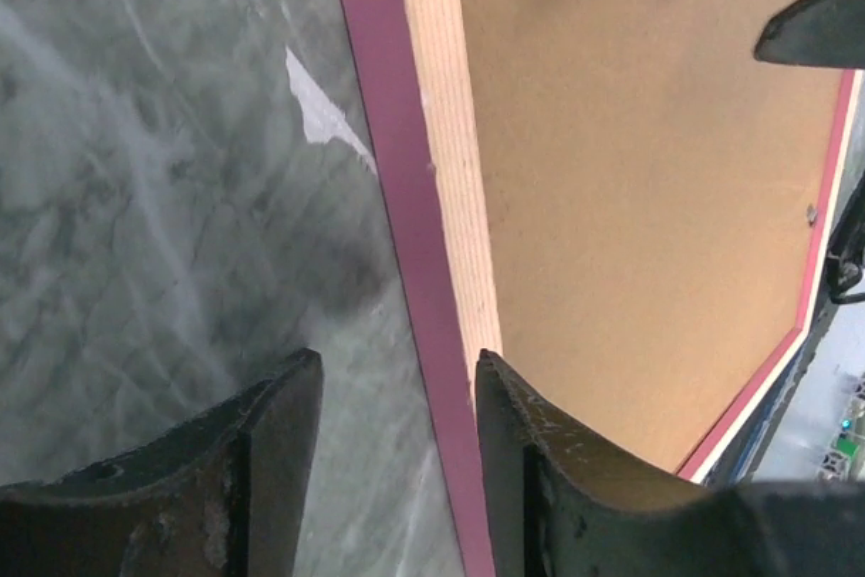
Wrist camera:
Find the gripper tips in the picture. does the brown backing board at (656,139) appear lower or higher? higher
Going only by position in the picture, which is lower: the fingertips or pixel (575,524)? pixel (575,524)
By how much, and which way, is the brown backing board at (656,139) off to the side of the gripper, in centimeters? 9.4 cm right
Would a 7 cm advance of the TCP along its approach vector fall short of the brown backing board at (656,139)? yes
